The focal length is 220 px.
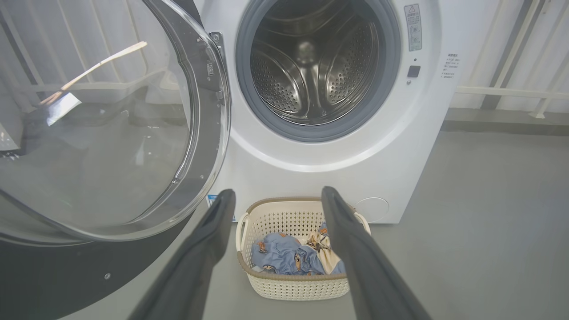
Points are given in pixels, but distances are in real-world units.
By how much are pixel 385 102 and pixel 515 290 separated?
569 mm

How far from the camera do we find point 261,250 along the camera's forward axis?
1.796 feet

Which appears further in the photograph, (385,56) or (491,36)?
(491,36)

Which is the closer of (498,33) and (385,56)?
(385,56)

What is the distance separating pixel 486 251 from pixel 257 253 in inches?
25.24

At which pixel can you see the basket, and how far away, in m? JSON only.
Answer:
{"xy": [293, 285], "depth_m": 0.429}

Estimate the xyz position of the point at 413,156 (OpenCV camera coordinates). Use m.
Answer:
(0.315, 0.004, 0.528)

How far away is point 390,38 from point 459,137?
1128 millimetres

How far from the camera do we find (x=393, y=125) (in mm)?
503

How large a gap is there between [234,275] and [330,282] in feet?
0.833

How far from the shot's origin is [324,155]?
21.88 inches

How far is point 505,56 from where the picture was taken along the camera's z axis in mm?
1187

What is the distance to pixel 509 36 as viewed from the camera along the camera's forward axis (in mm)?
1127

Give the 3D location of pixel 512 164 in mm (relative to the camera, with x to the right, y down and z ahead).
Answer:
(1061, 46, 967)

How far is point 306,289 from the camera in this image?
0.438 m

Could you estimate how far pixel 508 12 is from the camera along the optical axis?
1.056 metres

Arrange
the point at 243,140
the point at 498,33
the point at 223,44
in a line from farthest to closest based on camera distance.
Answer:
1. the point at 498,33
2. the point at 243,140
3. the point at 223,44

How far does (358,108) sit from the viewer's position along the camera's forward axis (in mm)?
497
